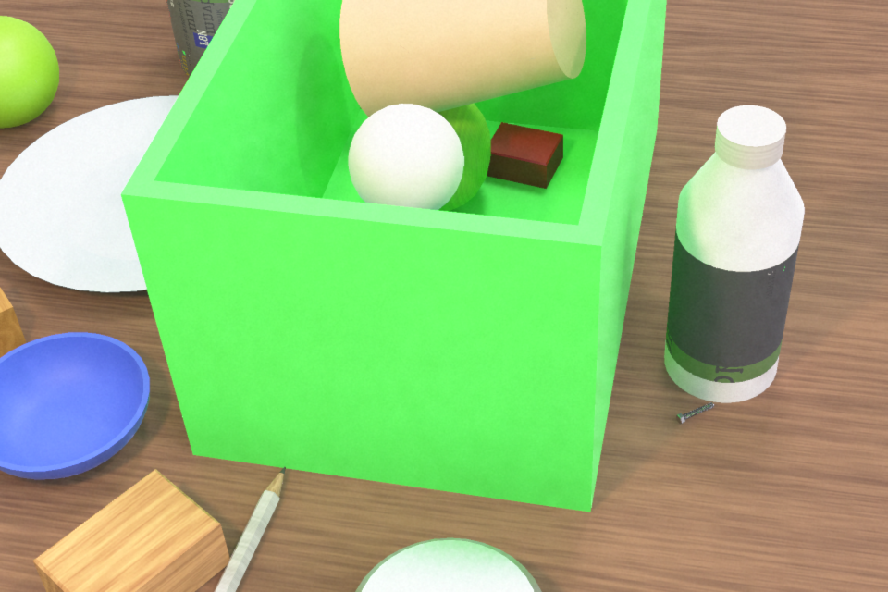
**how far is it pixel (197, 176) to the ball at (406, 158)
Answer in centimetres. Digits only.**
9.8

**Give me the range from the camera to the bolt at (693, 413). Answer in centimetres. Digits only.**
68.5

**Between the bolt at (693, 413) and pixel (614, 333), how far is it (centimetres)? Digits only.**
5.8

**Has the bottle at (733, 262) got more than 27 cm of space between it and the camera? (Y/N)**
Y

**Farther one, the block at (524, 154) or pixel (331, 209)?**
block at (524, 154)

